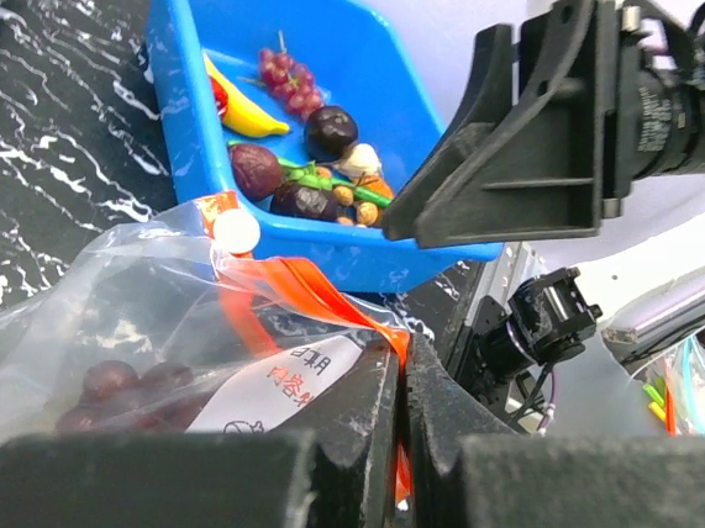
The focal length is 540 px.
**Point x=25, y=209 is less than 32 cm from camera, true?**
no

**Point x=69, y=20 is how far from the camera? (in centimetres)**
55.7

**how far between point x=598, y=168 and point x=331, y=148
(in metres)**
0.434

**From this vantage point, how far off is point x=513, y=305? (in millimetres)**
559

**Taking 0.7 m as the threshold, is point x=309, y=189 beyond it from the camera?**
no

